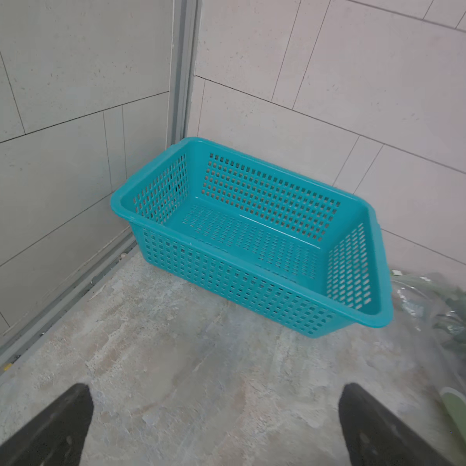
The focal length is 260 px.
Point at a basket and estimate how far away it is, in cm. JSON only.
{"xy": [251, 230], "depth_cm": 48.2}
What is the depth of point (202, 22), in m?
0.40
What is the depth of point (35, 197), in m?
0.29
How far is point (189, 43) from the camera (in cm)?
40.7
